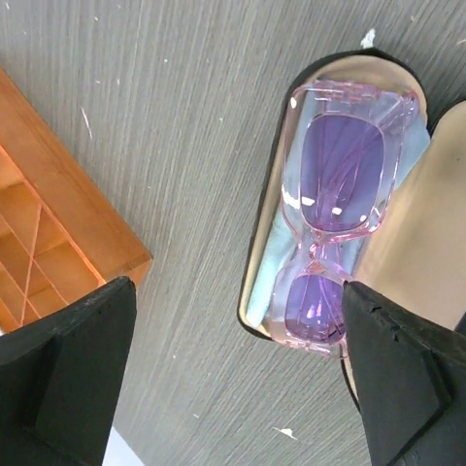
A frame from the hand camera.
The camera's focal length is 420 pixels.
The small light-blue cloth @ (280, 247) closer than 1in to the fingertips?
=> no
